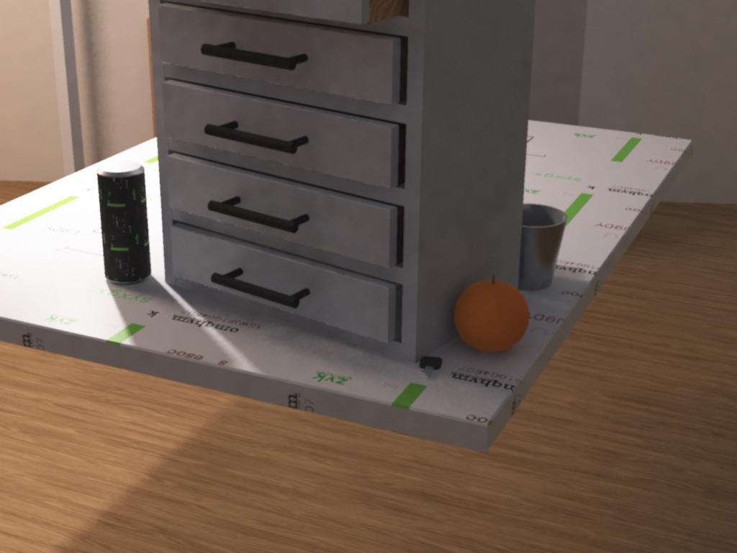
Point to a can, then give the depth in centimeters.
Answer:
(124,222), 132.5 centimeters

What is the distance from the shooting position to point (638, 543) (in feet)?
6.569

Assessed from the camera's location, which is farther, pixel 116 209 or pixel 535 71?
pixel 535 71

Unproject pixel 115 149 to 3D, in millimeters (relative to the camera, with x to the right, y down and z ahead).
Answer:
(-787, -395, 3720)

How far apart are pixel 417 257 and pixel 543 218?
0.294 meters

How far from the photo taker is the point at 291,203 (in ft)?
3.929

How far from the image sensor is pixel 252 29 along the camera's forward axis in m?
1.157

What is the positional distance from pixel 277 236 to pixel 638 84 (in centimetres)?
252.2

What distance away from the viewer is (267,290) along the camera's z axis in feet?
3.970

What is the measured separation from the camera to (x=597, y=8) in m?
3.450

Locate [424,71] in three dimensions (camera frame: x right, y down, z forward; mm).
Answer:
(51, -184, 1072)

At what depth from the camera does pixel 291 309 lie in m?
1.243

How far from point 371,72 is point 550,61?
2.526 metres

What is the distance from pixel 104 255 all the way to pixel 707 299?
197.3cm

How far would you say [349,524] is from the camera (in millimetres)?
2047

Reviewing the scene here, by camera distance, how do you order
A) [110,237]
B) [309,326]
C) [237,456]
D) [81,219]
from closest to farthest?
[309,326]
[110,237]
[81,219]
[237,456]

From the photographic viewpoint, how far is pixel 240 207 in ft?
3.939
